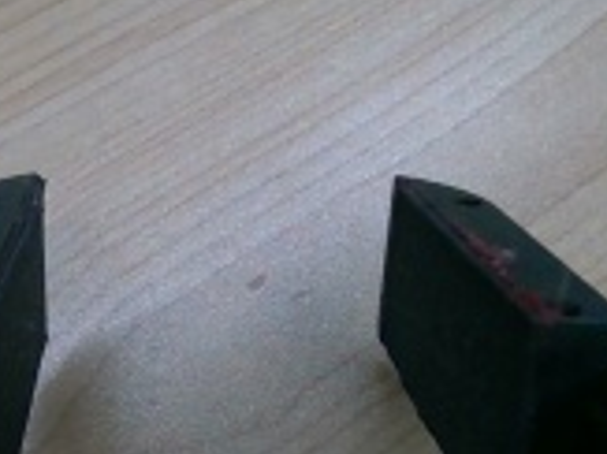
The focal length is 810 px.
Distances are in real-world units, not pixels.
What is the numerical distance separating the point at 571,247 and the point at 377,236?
28mm

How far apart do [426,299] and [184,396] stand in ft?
0.128

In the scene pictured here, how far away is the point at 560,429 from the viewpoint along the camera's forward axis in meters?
0.077

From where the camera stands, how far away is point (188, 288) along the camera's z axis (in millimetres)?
120

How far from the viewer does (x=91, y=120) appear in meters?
0.134

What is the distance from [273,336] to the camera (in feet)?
0.387

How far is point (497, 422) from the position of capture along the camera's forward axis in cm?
8.0

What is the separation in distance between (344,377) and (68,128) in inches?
2.40

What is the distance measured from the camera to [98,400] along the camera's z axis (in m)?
0.110

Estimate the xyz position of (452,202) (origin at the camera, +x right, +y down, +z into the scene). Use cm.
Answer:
(1.6, -0.3, 9.5)

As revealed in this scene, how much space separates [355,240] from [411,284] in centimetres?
3.3

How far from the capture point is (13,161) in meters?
0.128

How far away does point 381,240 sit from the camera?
0.128m

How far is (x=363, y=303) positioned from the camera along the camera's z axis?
12.2 cm

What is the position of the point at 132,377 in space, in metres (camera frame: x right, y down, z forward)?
(-0.024, 0.021, 0.113)

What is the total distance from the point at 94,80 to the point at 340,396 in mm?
68

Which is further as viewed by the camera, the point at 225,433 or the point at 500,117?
the point at 500,117

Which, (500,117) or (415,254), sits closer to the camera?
(415,254)

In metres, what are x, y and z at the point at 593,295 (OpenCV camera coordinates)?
(0.025, 0.006, 0.078)
